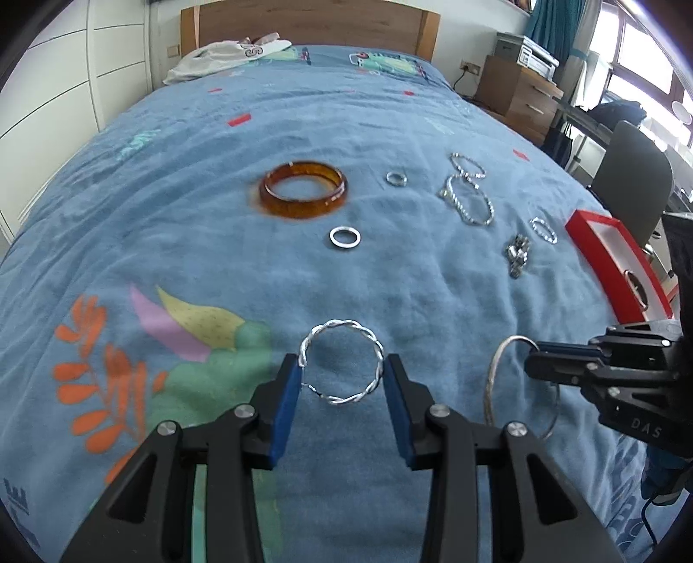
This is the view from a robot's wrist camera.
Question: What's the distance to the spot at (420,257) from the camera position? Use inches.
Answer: 7 in

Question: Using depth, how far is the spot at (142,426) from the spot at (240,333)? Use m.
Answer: 0.08 m

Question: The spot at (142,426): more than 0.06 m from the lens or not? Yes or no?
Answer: yes

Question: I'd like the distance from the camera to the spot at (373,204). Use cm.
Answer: 21 cm

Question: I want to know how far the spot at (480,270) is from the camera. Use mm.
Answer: 185 mm

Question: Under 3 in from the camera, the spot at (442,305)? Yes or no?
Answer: no

